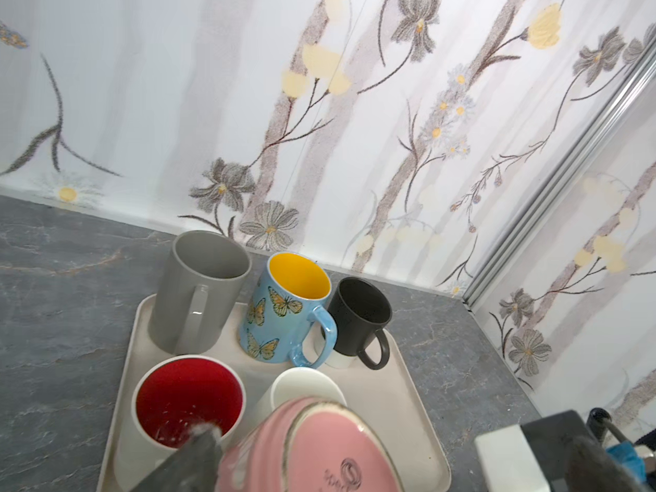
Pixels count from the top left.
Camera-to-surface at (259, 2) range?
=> 50.2 centimeters
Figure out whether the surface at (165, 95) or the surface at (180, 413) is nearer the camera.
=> The surface at (180, 413)
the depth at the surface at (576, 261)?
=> 71.9 centimeters
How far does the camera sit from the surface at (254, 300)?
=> 45.2 centimeters
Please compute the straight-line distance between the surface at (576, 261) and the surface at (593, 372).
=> 23.0 centimeters
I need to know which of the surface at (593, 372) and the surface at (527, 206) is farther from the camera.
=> The surface at (527, 206)
